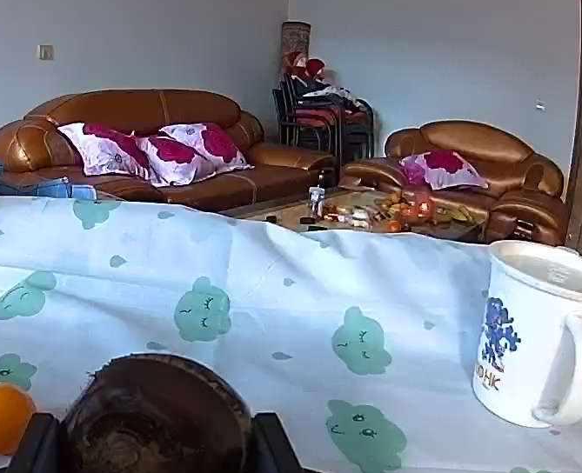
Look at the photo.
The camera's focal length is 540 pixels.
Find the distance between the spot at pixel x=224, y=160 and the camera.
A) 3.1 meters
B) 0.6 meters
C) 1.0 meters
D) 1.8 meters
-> A
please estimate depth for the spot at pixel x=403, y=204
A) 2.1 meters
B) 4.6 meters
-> A
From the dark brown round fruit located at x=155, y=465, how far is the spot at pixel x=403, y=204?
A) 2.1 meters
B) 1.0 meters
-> A
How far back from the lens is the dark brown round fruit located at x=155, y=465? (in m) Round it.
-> 0.1 meters.
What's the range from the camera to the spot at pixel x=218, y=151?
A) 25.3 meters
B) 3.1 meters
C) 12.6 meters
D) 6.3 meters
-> B
